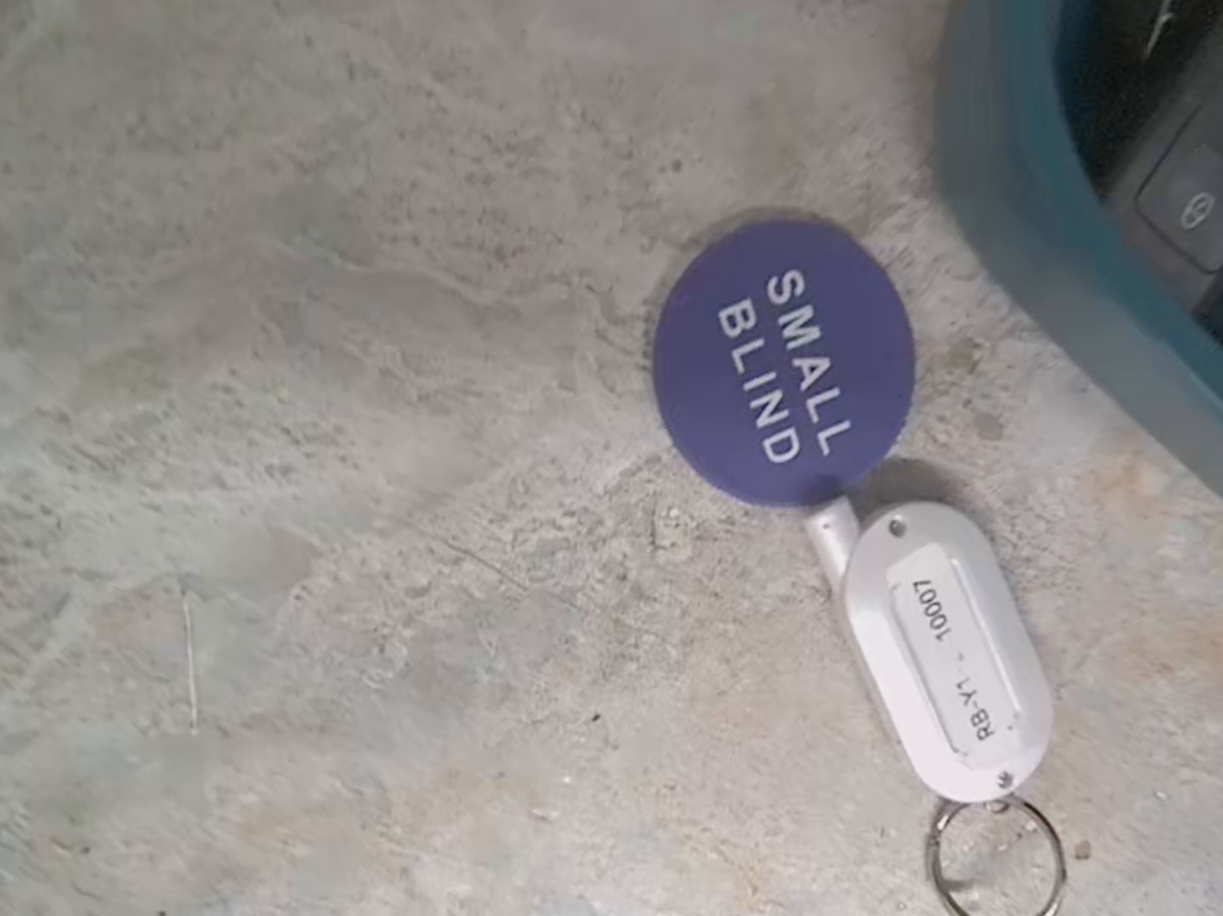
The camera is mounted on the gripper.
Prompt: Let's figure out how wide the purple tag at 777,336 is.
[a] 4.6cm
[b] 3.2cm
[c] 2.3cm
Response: [a] 4.6cm

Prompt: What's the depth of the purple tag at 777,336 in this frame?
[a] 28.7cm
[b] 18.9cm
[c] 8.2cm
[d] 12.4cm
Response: [b] 18.9cm

